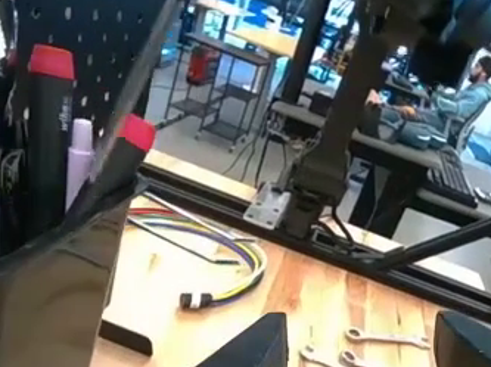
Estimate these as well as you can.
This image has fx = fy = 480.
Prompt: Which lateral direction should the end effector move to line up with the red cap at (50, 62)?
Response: left

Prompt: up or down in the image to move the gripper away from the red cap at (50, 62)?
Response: down

